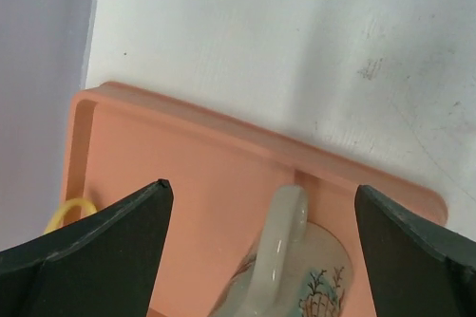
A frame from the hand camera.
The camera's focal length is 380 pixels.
From where this photo was taken, how far away is the tray seen at (191, 164)?
13.2 in
Give the horizontal offset in the image from the fingertips to the tray seen at (191, 164).
left 2.8 in
Give me the side offset to the printed mug seen at (280, 307), measured from the fingertips.
right 0.4 in
